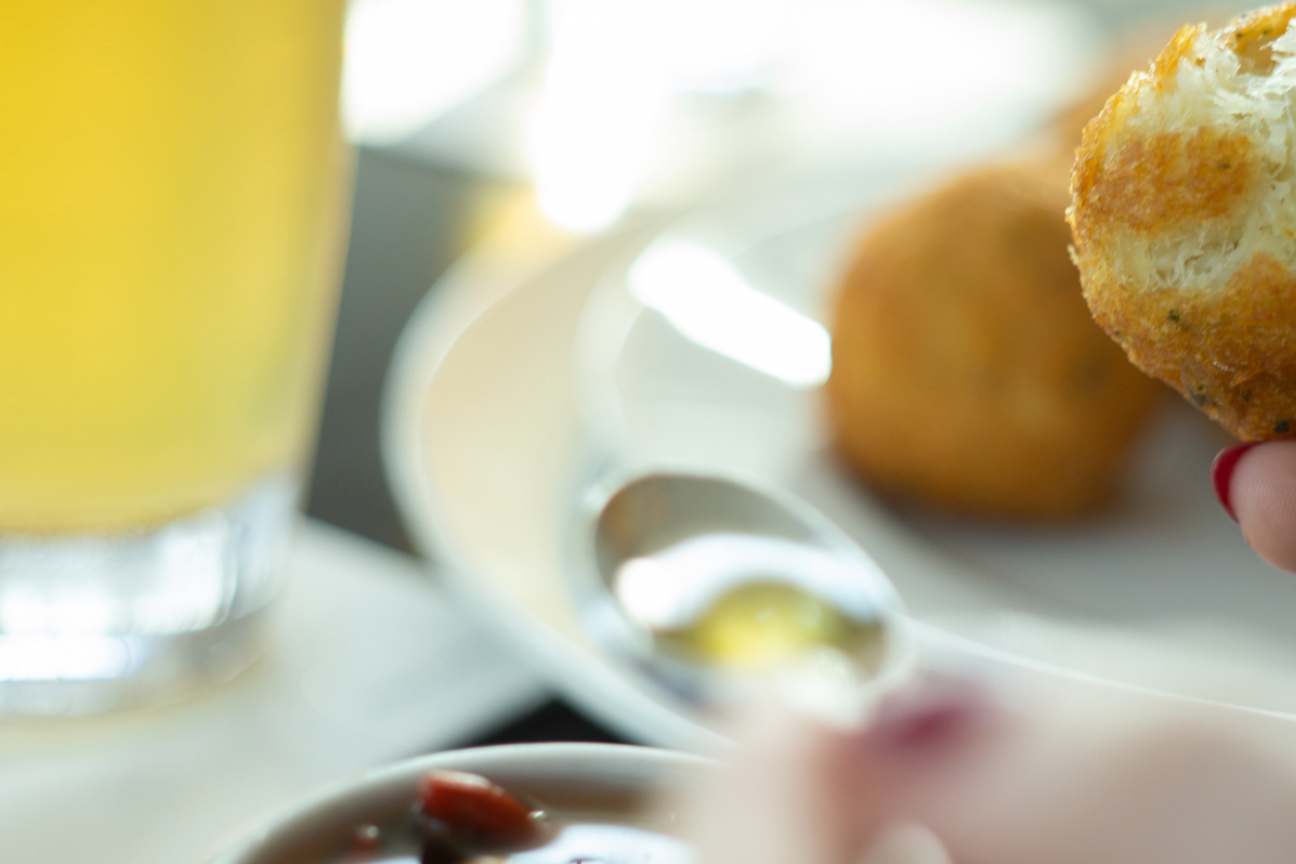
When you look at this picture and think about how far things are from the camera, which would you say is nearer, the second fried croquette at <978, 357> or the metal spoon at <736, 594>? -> The metal spoon.
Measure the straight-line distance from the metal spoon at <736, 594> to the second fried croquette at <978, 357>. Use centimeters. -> 7.3 centimeters.
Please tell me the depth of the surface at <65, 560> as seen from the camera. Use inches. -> 13.9 inches.
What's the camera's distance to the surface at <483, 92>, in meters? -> 0.570 meters.
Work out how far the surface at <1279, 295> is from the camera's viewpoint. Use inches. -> 12.1 inches.
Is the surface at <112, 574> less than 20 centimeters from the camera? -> No.
